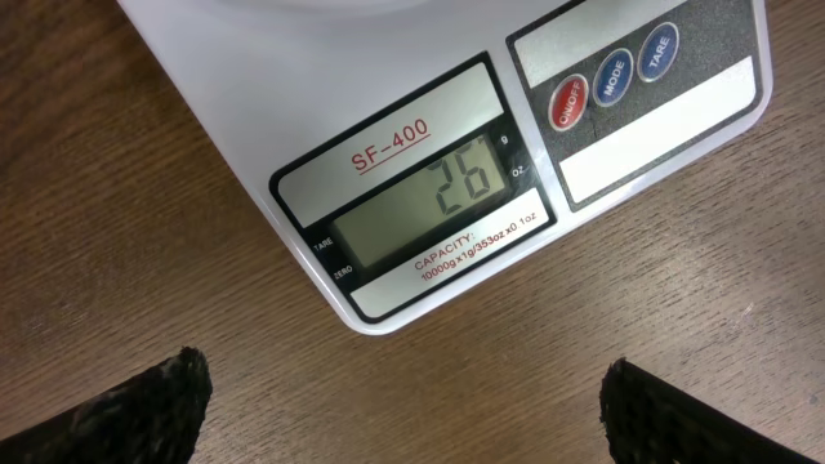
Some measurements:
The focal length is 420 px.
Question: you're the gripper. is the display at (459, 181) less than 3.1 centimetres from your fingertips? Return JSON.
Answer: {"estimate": false}

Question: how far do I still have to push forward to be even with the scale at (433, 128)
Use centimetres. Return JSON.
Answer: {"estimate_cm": 4.4}

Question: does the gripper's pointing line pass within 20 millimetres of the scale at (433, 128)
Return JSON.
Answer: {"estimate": false}

